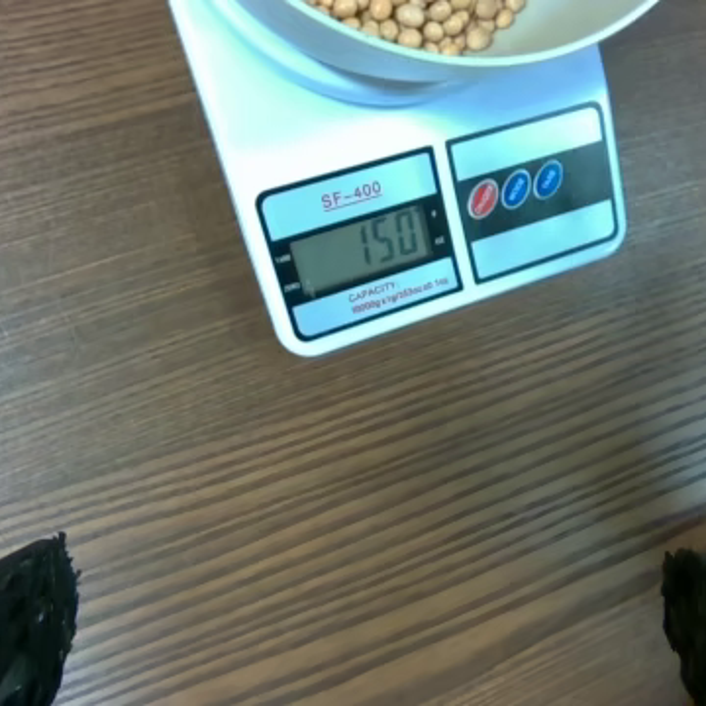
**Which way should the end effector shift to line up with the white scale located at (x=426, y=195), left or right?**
Right

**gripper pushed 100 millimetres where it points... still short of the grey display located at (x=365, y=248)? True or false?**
True

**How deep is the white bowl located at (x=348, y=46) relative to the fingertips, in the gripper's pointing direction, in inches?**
Approximately 3.8 inches

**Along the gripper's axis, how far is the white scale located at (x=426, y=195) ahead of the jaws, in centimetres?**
Approximately 16.7 centimetres

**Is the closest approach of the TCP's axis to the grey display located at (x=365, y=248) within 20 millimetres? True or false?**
True

